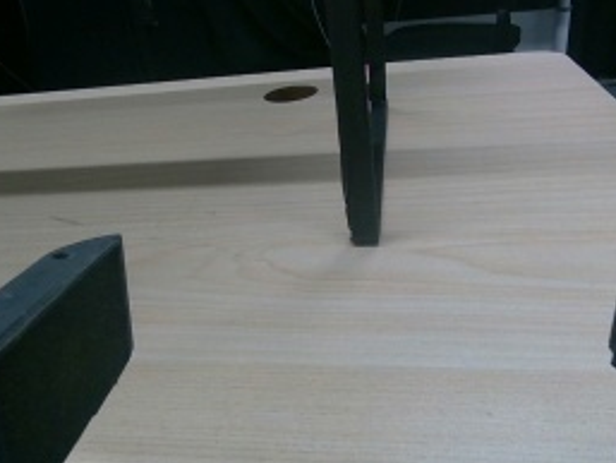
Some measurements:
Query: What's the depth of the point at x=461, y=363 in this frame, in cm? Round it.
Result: It's roughly 21 centimetres from the lens.
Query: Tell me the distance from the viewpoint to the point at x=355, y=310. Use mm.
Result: Around 244 millimetres.
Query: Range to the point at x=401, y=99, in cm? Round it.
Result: Maybe 51 centimetres.
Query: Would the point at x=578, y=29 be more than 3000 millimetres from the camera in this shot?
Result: No
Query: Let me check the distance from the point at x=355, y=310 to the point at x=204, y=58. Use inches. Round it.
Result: I'd say 88 inches.
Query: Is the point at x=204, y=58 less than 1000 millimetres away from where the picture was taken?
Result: No
